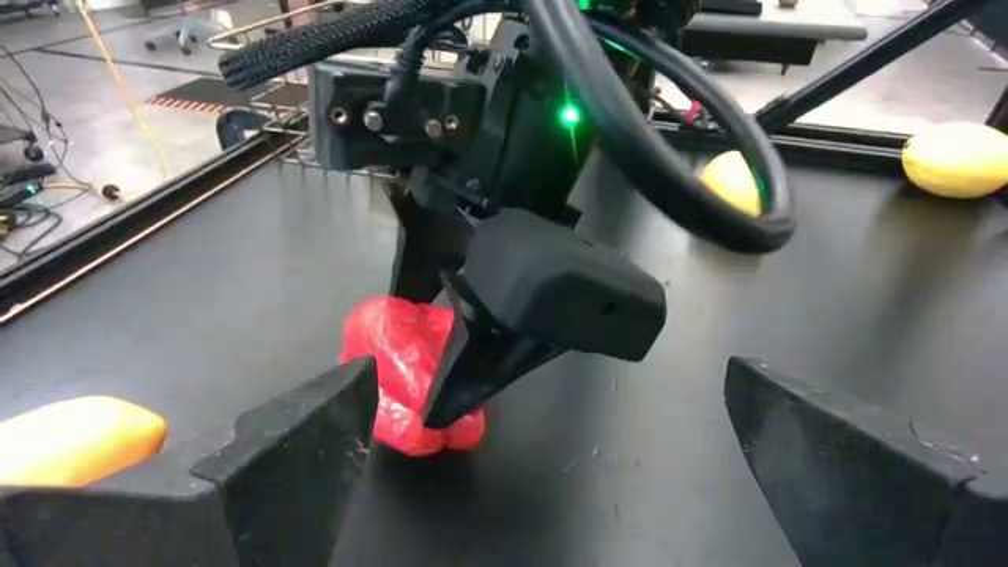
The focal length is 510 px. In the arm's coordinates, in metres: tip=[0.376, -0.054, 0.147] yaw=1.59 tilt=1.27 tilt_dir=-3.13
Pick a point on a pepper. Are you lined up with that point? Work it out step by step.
Pepper: at (400, 370)
Going straight down, the gripper lands: below the picture
Offset right in the picture ≈ -0.056 m
Offset up in the picture ≈ 0.084 m
Picture right, in the arm's axes = (cos(yaw), sin(yaw)) = (cos(1.59), sin(1.59)) = (-0.019, 1.000)
Picture up, in the arm's axes = (-sin(yaw), cos(yaw)) = (-1.000, -0.019)
Move = offset right × picture right + offset up × picture up = -0.056 × (-0.019, 1.000) + 0.084 × (-1.000, -0.019) = (-0.083, -0.058) m
New position = tip + move = (0.376, -0.054) + (-0.083, -0.058) = (0.293, -0.112) m
Distance to move = √((-0.083)² + (-0.058)²) = 0.101 m
Lined up (within 0.02 m)? 0.101 ≥ 0.02, so no
